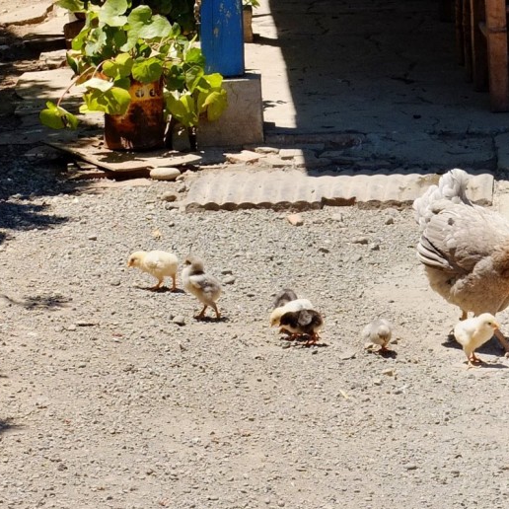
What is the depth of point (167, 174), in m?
8.68
